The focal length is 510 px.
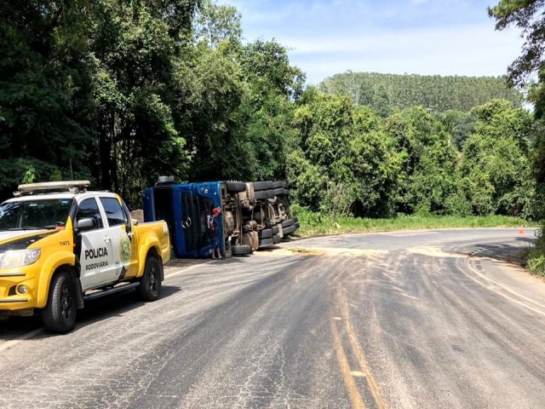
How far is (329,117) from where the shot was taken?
1785 inches

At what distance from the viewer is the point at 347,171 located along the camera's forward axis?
148 ft

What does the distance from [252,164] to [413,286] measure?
20.0 metres

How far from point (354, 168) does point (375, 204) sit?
4607mm

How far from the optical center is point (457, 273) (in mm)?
16125

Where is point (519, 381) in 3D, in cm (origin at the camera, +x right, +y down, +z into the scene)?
(271, 194, 558)

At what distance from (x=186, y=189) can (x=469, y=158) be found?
5586 centimetres

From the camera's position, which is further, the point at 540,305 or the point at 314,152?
the point at 314,152

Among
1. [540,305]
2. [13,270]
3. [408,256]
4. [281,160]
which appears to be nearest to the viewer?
[13,270]

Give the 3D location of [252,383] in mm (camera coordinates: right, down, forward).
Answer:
(-205, 1825, 5188)

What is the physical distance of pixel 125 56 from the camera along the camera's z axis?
20531 mm

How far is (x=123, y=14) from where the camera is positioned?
68.1 ft

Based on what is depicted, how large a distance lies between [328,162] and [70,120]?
31608 millimetres

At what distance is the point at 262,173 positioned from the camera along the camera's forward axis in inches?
1505

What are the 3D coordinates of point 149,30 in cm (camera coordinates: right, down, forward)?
(-507, -717, 2089)

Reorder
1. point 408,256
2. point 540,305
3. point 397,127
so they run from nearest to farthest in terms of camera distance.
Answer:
point 540,305
point 408,256
point 397,127

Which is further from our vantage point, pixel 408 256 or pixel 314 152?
pixel 314 152

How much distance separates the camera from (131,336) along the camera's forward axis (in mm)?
6926

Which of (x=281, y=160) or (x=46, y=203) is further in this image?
(x=281, y=160)

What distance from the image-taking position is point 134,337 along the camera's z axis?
683 centimetres

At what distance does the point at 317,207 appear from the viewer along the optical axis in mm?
42969

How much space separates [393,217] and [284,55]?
19.7m

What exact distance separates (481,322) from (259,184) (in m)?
12.9
